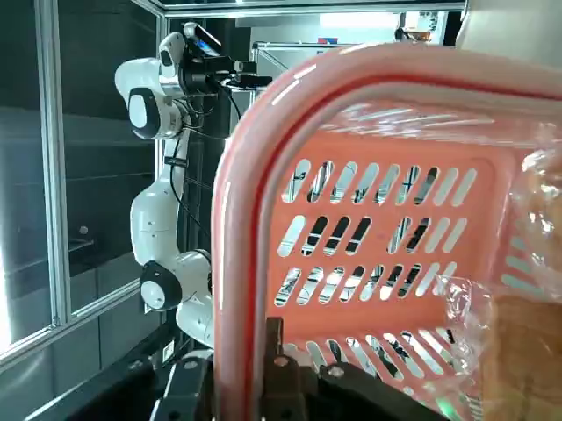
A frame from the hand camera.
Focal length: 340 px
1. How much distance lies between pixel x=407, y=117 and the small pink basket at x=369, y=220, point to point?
Approx. 122 mm
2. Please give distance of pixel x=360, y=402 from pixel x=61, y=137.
Approx. 1106 mm
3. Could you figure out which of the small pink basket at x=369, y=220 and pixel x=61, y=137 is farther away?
Pixel x=61, y=137
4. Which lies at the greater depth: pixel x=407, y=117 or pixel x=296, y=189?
Pixel x=296, y=189
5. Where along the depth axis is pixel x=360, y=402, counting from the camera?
Approx. 90 mm
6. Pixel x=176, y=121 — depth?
Approx. 695 mm
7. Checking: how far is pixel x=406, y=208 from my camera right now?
Approx. 240 mm
